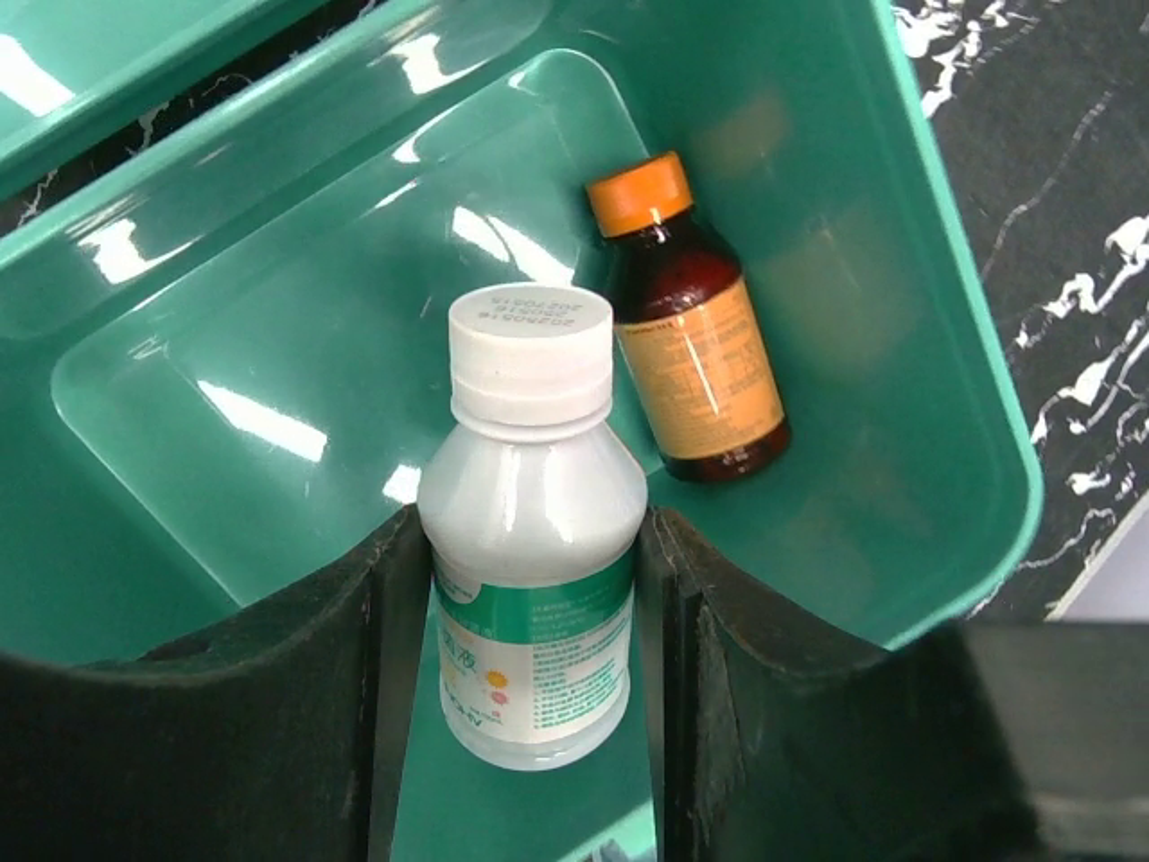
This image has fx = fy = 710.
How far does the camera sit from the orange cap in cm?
Roughly 20.2 centimetres.
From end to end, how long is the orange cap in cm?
Roughly 2.7 centimetres.
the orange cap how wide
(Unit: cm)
Roughly 1.6 centimetres.
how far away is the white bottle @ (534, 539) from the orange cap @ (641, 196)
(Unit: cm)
Roughly 12.1 centimetres.
